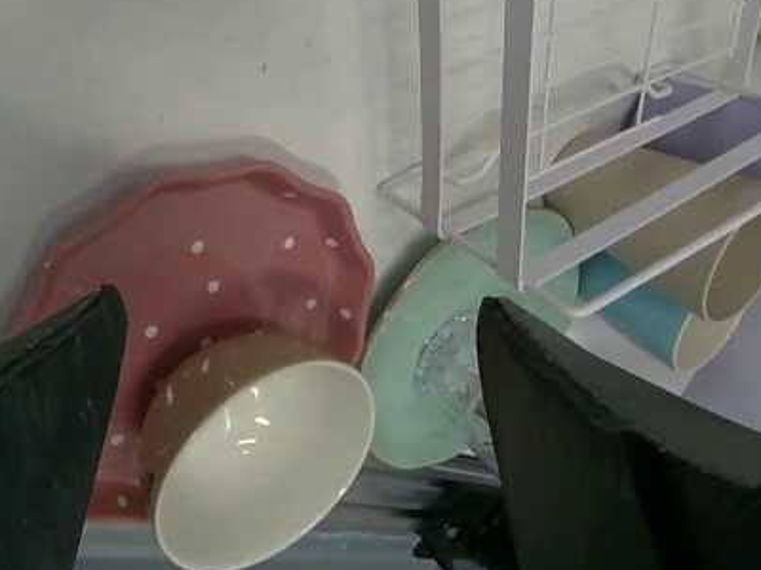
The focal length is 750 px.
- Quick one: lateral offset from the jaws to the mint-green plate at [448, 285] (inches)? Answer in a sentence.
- The lateral shift required before the jaws line up with the mint-green plate at [448, 285] is 3.1 inches to the right.
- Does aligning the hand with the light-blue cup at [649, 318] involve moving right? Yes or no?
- yes
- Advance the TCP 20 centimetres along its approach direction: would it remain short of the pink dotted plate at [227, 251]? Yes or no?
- no
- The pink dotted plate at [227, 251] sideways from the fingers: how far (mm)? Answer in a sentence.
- The arm's lateral step to align the jaws with the pink dotted plate at [227, 251] is 44 millimetres to the left.
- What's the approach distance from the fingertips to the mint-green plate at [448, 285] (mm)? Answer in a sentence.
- The forward distance from the fingertips along the gripper's axis to the mint-green plate at [448, 285] is 185 millimetres.
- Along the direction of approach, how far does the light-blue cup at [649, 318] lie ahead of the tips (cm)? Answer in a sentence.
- The axial distance from the jaws to the light-blue cup at [649, 318] is 18.2 centimetres.
